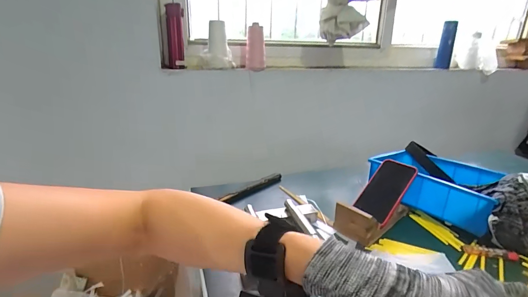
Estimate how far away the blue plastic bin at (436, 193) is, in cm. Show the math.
Opposite edges: (368, 171), (495, 205)
True size: about 32.4 cm
Size in pixels = sqrt((495 - 368)^2 + (205 - 171)^2) = 131 px
Focal length: about 300 px
Depth = focal length * true size / size in pixels = 300 * 32.4 / 131 = 74.2 cm
